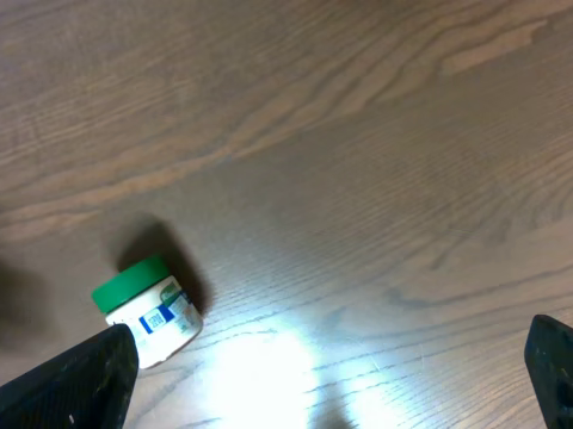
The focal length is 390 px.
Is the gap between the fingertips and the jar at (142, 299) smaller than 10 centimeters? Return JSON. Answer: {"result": false}
